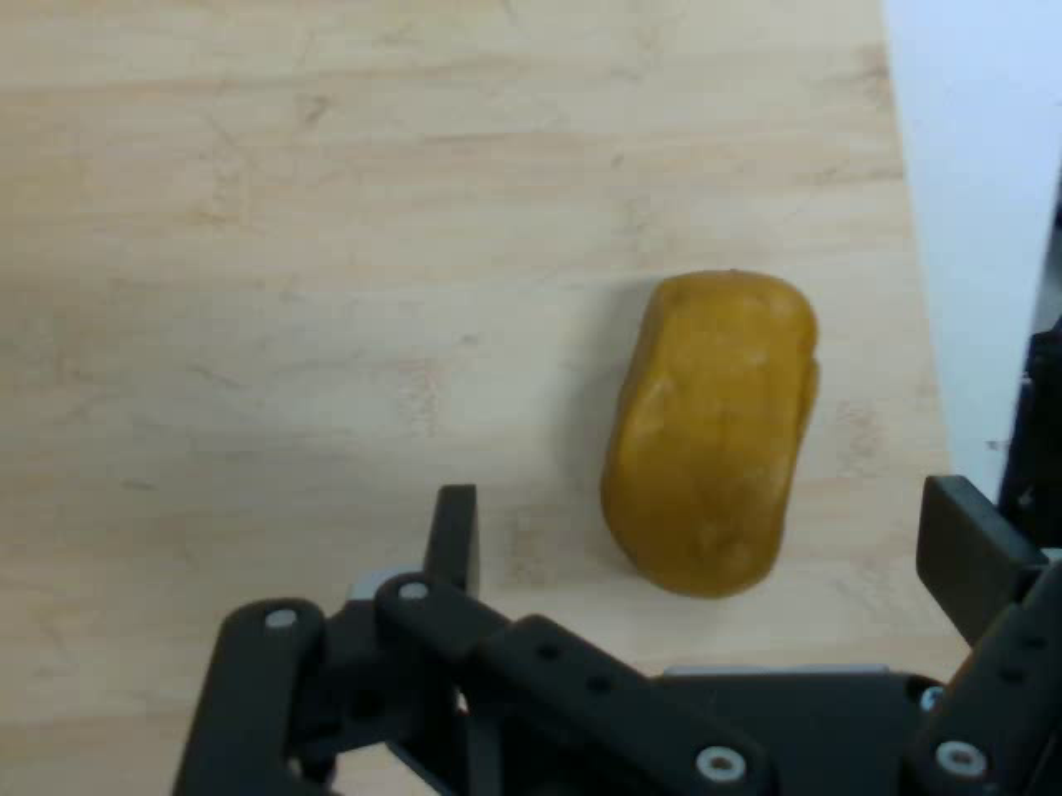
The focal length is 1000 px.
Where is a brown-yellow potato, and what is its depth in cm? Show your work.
Location: (714, 431)
Edges: (670, 591), (747, 272)
Size in pixels = √((747 − 670)² + (591 − 272)²) = 328 px
True size ≈ 8.4 cm
Depth = focal length × true size / size in pixels = 1000 × 8.4 / 328 = 25.6 cm
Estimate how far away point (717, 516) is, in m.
0.244
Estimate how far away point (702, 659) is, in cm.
26.9
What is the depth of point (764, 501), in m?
0.245
